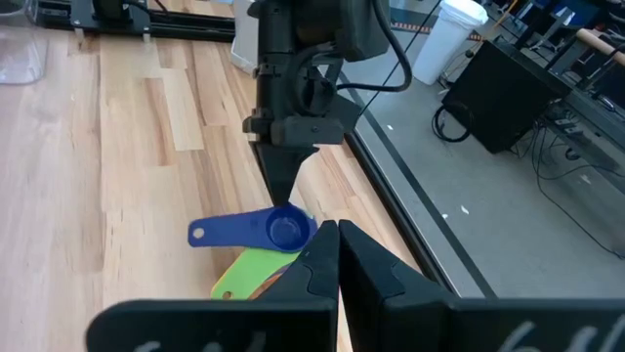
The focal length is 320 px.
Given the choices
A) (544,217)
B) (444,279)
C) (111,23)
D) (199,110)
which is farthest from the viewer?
(544,217)

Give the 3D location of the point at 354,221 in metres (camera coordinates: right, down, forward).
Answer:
(0.068, 0.067, 0.480)

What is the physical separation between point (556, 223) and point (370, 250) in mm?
2485

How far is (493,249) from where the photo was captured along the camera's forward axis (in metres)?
1.704

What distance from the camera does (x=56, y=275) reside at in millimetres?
321

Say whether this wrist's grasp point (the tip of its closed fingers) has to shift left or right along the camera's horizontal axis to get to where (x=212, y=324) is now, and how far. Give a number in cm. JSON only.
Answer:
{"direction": "left", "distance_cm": 2.2}

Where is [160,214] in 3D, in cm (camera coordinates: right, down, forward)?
(-18.5, 4.7, 39.6)

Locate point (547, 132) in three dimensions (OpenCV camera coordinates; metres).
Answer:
(2.043, -0.381, 2.712)

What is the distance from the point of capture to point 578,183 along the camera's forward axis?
7.821 ft

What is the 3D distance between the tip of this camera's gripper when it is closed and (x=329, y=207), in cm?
37.4

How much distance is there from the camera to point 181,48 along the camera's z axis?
2.057ft

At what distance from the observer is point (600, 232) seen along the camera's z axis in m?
2.066

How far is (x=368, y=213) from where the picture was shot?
0.498 metres

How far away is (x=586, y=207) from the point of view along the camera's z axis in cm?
220.5

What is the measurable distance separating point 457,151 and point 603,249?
1.058m

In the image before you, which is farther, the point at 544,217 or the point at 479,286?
the point at 544,217

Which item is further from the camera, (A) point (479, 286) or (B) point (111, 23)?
(A) point (479, 286)

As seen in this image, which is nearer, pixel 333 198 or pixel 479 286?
pixel 333 198

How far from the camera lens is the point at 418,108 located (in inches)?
94.52

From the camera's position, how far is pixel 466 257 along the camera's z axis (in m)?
1.610

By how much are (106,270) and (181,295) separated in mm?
83

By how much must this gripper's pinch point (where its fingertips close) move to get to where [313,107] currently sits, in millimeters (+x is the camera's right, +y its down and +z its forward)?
(-6, -89, 212)

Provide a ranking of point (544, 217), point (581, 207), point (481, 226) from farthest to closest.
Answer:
point (581, 207)
point (544, 217)
point (481, 226)

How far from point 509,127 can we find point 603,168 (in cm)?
63.4

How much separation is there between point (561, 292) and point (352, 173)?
1784mm

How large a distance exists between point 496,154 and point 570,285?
0.952m

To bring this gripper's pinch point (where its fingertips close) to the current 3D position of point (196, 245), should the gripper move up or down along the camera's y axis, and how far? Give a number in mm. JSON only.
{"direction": "down", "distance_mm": 56}
